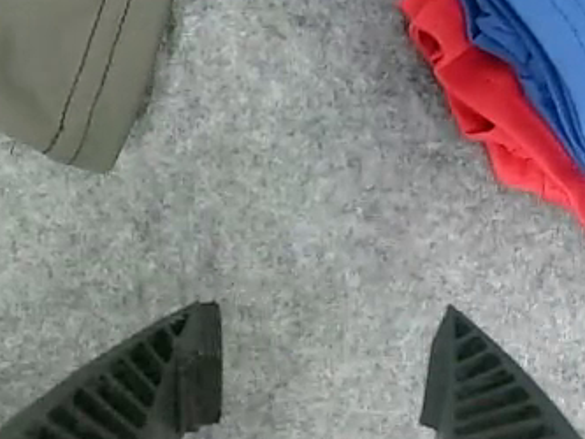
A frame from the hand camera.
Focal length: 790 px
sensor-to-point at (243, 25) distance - 0.234 meters
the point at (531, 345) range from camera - 0.271 meters
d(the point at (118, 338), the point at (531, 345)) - 0.137 meters
